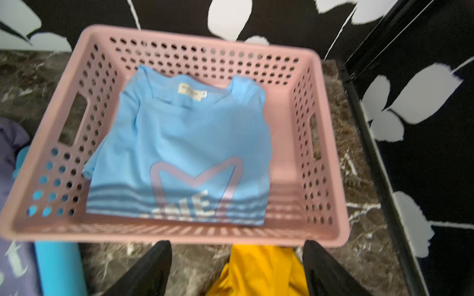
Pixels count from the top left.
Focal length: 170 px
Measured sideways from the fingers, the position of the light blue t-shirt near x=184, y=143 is 7.6 cm left.
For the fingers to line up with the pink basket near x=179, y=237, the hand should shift 5.6 cm left.
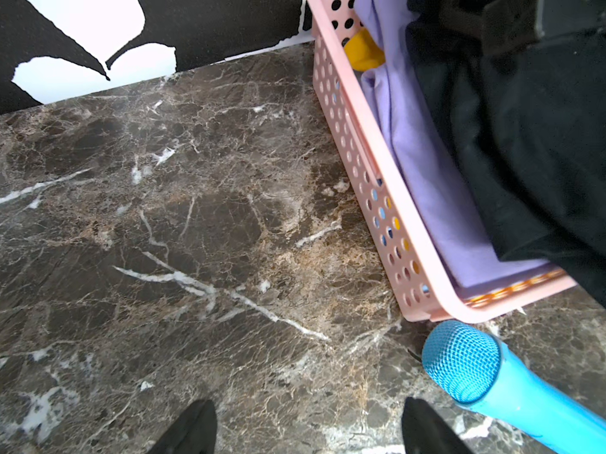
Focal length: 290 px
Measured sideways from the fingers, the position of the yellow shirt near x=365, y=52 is 5.1 cm right.
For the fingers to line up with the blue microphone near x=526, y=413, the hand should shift 13.3 cm right.
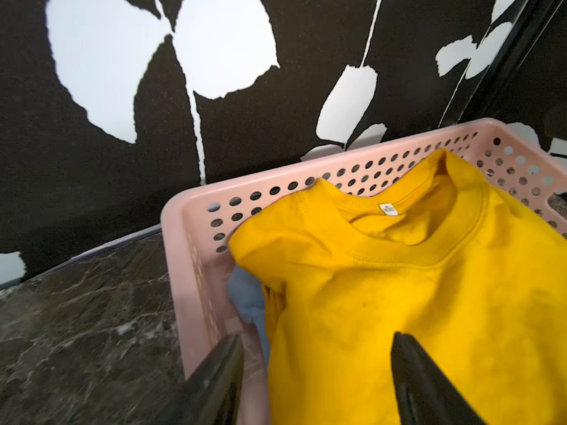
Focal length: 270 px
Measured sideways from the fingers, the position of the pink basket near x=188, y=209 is 8.2 cm left.
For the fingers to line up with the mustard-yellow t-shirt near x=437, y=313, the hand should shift 7.9 cm right.
